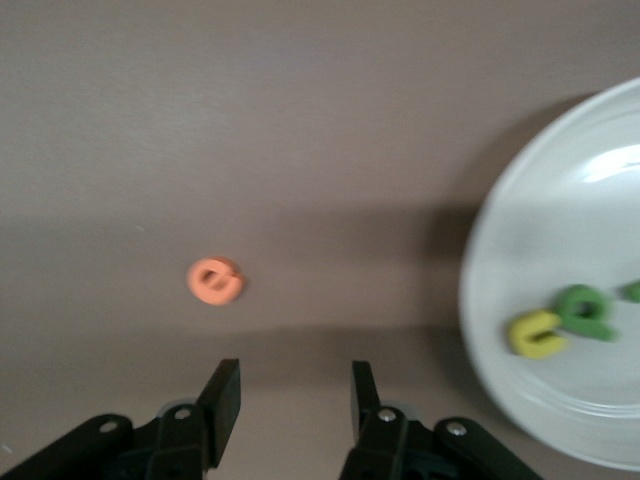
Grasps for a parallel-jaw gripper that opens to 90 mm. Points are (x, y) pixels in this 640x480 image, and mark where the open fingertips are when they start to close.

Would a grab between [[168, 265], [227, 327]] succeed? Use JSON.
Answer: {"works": false, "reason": "slips"}

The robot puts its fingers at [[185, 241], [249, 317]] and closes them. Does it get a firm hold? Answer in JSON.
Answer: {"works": true}

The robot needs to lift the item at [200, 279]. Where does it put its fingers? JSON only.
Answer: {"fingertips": [[187, 248], [246, 311]]}

